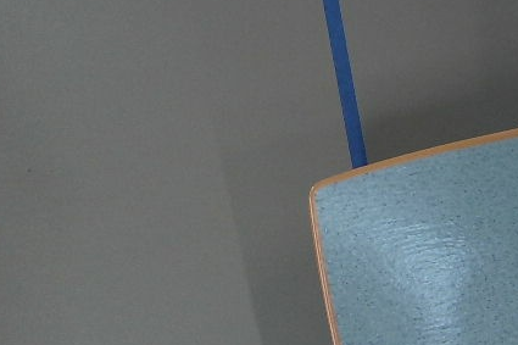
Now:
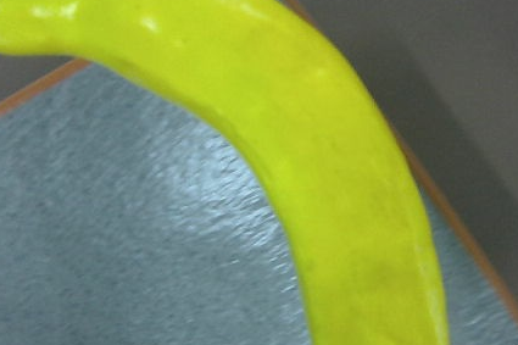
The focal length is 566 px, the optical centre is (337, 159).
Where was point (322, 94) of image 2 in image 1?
out of view
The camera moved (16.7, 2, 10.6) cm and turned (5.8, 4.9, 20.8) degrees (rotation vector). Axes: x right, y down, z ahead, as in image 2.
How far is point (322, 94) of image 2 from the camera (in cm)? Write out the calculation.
Match in image 1: out of view, so can't triangulate
Estimated depth ≈ 13.6 cm
